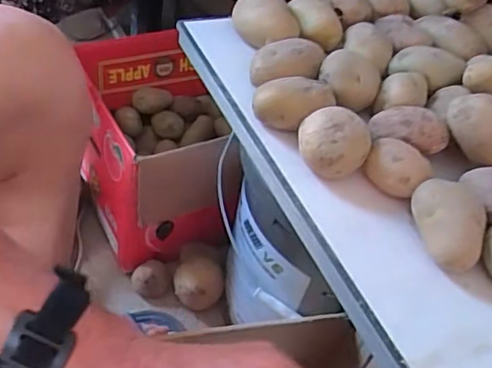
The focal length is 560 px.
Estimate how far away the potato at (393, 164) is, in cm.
47.4
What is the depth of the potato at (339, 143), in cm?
47.6
